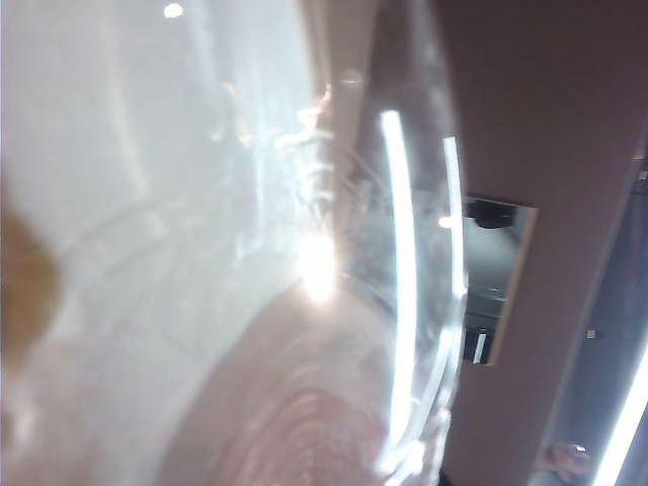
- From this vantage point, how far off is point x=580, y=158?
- About 479 millimeters.
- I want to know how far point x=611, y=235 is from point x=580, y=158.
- About 87 millimeters.
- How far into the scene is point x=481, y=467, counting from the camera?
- About 573 millimeters.
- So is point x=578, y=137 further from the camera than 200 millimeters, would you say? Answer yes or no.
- Yes.
